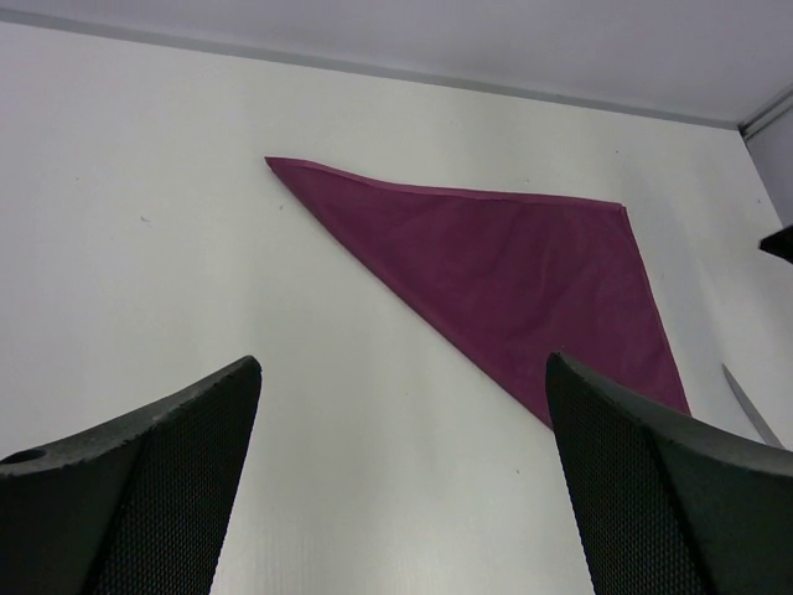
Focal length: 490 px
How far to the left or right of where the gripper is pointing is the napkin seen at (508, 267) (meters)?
Right: 0.125 m
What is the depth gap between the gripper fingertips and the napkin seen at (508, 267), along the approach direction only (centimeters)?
Roughly 31.0 cm
